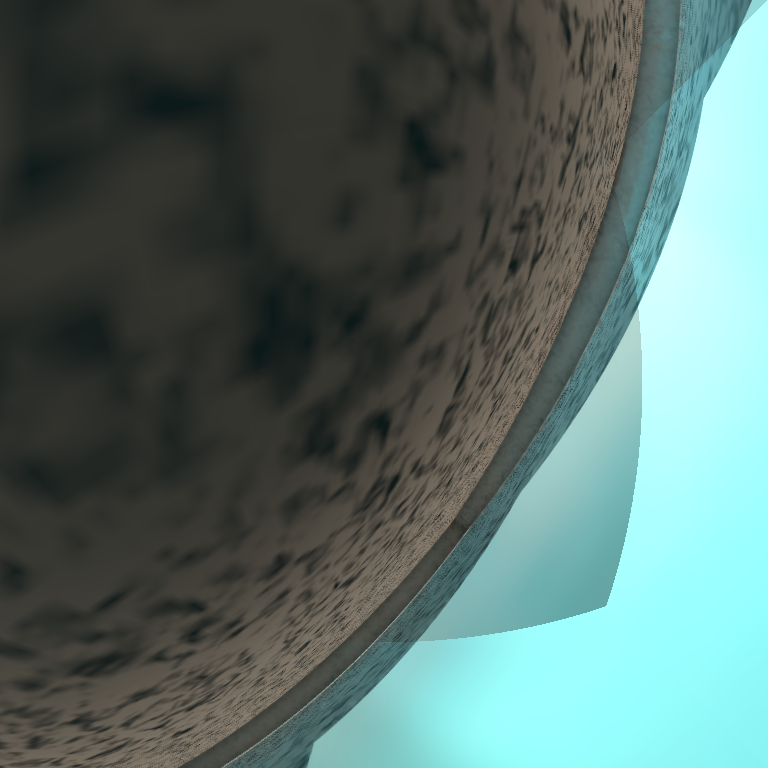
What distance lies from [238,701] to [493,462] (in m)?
1.23

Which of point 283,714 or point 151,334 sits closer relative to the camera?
point 151,334

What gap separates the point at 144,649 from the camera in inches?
3.40

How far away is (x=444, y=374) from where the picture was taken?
7.90 inches

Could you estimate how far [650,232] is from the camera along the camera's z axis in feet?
0.98

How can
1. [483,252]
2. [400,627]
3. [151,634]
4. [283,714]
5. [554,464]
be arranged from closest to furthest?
[151,634] < [483,252] < [554,464] < [400,627] < [283,714]

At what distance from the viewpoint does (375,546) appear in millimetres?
328

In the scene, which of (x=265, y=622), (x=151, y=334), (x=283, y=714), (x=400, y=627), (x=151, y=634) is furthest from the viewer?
(x=283, y=714)

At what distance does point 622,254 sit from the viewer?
67.3cm

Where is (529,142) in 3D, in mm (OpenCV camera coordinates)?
(78, -129, 130)

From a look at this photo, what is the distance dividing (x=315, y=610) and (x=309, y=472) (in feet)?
0.88

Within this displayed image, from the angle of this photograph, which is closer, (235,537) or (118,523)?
(118,523)

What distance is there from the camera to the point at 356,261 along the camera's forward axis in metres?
0.09

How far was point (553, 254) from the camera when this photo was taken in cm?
30.5

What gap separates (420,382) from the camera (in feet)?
0.57

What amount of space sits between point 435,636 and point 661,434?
0.22 meters

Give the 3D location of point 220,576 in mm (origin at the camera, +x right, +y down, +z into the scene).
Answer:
(-70, 82, 112)

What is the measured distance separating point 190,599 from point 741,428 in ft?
0.60

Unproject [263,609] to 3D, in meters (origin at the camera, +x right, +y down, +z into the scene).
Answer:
(-0.080, 0.149, 0.172)

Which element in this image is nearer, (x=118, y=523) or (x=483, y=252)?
(x=118, y=523)

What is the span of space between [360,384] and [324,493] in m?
0.06

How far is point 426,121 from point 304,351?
0.08 m

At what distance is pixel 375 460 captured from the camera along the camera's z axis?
7.18 inches
